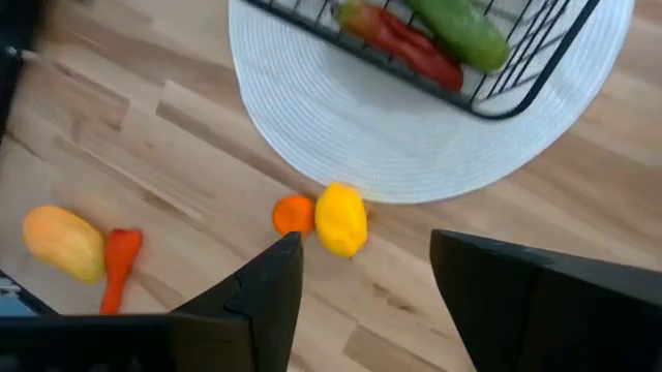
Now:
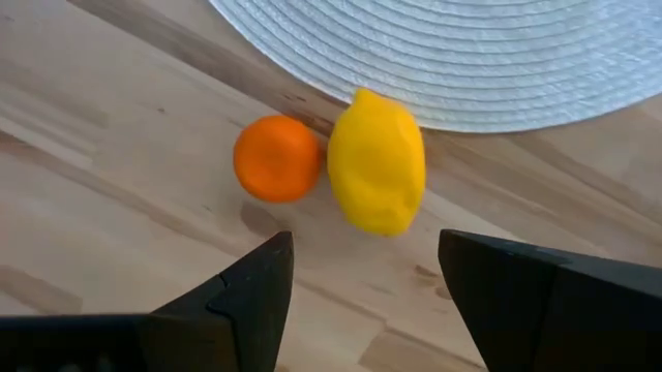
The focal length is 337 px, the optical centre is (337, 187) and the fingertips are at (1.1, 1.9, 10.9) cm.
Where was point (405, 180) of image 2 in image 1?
[349, 223]
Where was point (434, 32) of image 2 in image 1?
[372, 153]
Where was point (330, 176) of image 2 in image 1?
[316, 223]
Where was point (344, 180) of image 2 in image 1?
[321, 224]
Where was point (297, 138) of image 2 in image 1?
[302, 205]
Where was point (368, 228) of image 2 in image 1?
[335, 252]
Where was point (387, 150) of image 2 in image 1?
[339, 209]
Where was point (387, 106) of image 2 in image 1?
[345, 187]
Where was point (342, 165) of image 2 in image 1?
[320, 217]
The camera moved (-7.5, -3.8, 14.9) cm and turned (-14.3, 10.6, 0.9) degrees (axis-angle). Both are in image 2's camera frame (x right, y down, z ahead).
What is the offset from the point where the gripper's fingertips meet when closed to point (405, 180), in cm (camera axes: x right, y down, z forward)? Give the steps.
Same point in image 1: (349, 223)
Lens distortion: small
Corrected for the turn = (349, 223) rotated by (14.3, -10.6, -0.9) degrees = (286, 138)
Disparity in x = 286 - 405 = -119 px
Pixels from centre = 286 - 337 = -51 px
Depth = (focal length · move right - pixels from centre · move ahead) / disparity = (337 · (-7.5) - (-51) · 14.9) / (-119) = (-2527.5 - (-759.9)) / (-119) = -1767.6 / (-119) = 14.9 cm
Right of the camera = (x - centre x) · depth / focal length = (405 - 337) · 14.9 / 337 = 3.0 cm
Down from the camera = (y - centre y) · depth / focal length = (180 - 187) · 14.9 / 337 = -0.3 cm
Offset = (right, down, depth) - fingertips = (3.0, -0.3, 14.9) - (1.1, 1.9, 10.9) = (1.9, -2.2, 4.0) cm
Between the fingers? no
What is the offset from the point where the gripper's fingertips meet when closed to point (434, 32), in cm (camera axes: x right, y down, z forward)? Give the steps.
Same point in image 1: (372, 153)
Lens distortion: small
Corrected for the turn = (372, 153) rotated by (14.3, -10.6, -0.9) degrees = (308, 64)
Disparity in x = 308 - 434 = -126 px
Pixels from centre = 308 - 337 = -29 px
Depth = (focal length · move right - pixels from centre · move ahead) / disparity = (337 · (-7.5) - (-29) · 14.9) / (-126) = (-2527.5 - (-432.1)) / (-126) = -2095.4 / (-126) = 16.6 cm
Right of the camera ≈ 4.9 cm
Down from the camera ≈ -7.8 cm
Offset = (right, down, depth) - fingertips = (4.9, -7.8, 16.6) - (1.1, 1.9, 10.9) = (3.8, -9.7, 5.7) cm
Between the fingers? no
